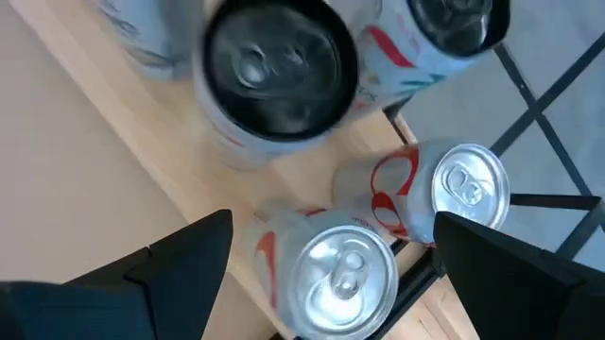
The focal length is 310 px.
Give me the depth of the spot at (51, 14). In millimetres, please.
The depth is 202 mm.

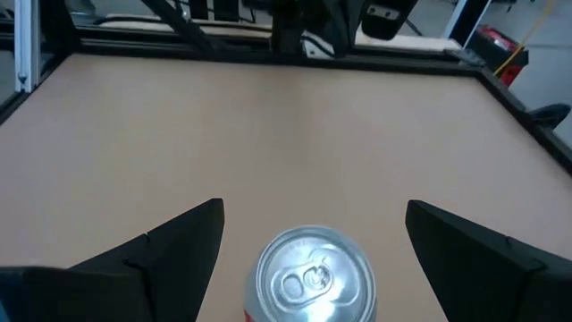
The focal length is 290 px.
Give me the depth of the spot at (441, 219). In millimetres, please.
The depth is 86 mm.

